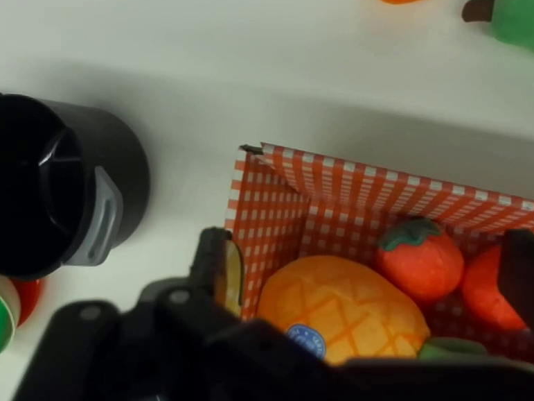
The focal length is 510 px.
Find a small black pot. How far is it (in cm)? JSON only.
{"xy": [46, 197], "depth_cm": 39.3}
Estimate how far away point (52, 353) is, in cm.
9.6
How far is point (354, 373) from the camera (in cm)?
9.1
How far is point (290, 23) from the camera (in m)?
0.359
